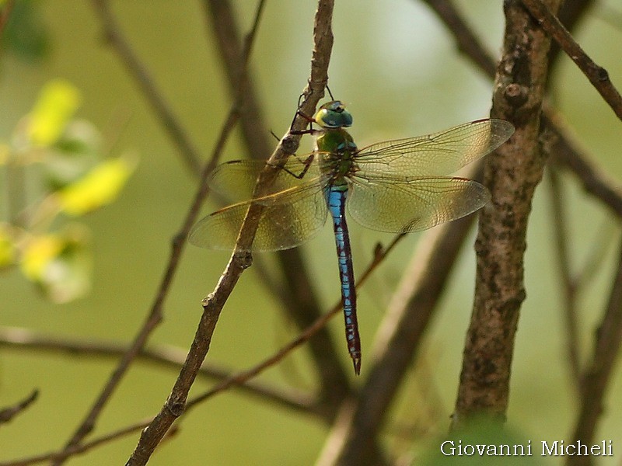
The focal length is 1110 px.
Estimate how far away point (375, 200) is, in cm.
32.0
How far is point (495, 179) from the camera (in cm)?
23.8
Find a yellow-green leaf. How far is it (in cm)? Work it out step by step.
Pixel: (96, 187)
Edge pixels: (62, 209), (132, 162)
Size in pixels = sqrt((132 - 62)^2 + (209 - 162)^2) = 84 px
Real size ≈ 2.6 cm
Depth = focal length * real size / size in pixels = 1110 * 2.6 / 84 = 34.4 cm
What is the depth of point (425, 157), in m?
0.312
